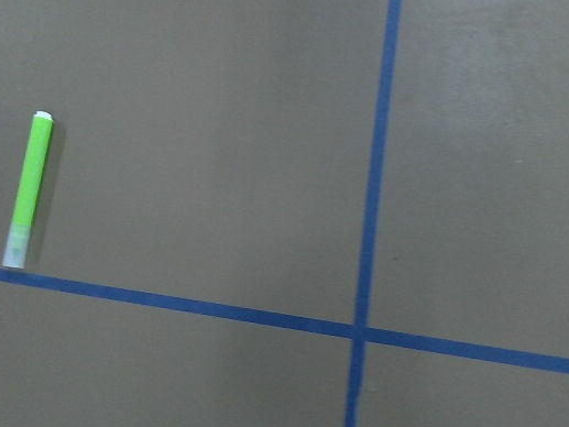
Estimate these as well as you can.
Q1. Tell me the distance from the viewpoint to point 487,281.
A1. Around 36.1 centimeters.

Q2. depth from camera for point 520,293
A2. Depth: 35.6 centimeters.

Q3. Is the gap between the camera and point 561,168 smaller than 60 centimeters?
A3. Yes

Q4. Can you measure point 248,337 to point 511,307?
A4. I get 19.2 centimeters.

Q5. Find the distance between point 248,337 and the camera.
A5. 38.9 centimeters or so.

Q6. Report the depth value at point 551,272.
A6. It's about 35.3 centimeters away.

